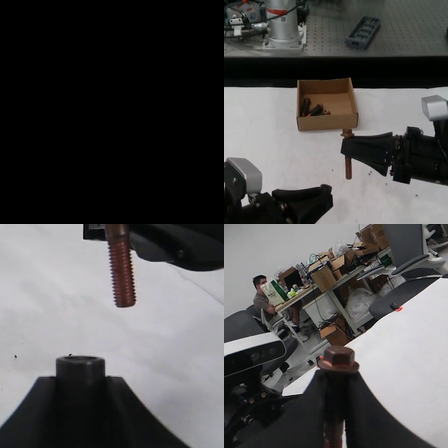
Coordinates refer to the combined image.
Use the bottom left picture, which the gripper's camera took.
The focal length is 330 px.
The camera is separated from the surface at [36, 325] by 37cm.
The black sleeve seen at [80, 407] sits 10cm from the camera.
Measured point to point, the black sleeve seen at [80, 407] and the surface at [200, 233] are 9cm apart.
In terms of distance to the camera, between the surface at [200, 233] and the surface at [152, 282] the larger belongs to the surface at [152, 282].
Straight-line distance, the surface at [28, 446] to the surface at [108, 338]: 35cm.
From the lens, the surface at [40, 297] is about 42cm away.
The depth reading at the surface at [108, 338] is 42cm.
